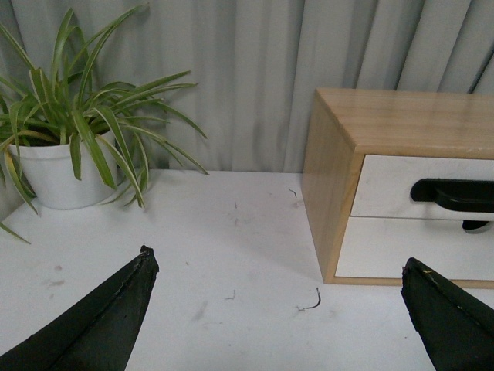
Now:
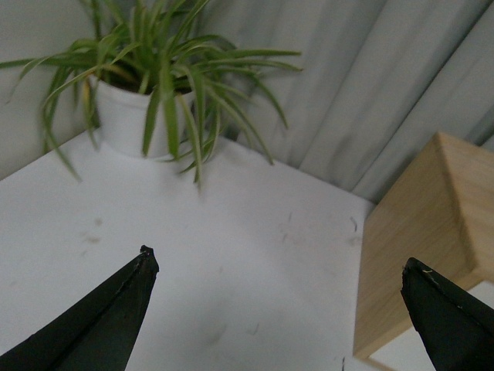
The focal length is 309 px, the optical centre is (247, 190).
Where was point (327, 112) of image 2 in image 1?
[232, 111]
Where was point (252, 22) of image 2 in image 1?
[141, 61]
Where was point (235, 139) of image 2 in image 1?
[168, 167]
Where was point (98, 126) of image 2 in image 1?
[34, 195]
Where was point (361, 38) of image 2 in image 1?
[230, 43]
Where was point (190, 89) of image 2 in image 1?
[108, 129]
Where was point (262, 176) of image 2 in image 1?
[201, 185]
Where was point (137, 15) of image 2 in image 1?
[36, 79]
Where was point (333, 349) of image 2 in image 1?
[307, 285]
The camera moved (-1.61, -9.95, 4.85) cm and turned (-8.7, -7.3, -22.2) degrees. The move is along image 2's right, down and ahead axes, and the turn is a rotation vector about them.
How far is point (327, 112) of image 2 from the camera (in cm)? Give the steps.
Same point in image 1: (232, 111)
Lens distortion: small
Without the rotation = (232, 111) rotated by (8.7, 7.3, 22.2) degrees = (313, 67)
Shift in y = 67 - 112 = -45 px
Pixels from centre = 67 - 190 = -123 px
Depth = (focal length · move down - pixels from centre · move ahead) / shift = (309 · (-9.95) - (-123) · 4.85) / (-45) = (-3074.55 - (-596.55)) / (-45) = -2478 / (-45) = 55.1 cm
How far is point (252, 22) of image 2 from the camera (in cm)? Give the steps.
Same point in image 1: (141, 61)
Lens distortion: small
Without the rotation = (141, 61) rotated by (8.7, 7.3, 22.2) degrees = (244, -19)
Shift in y = -19 - 22 = -41 px
Pixels from centre = -19 - 190 = -209 px
Depth = (focal length · move down - pixels from centre · move ahead) / shift = (309 · (-9.95) - (-209) · 4.85) / (-41) = (-3074.55 - (-1013.65)) / (-41) = -2060.9 / (-41) = 50.3 cm
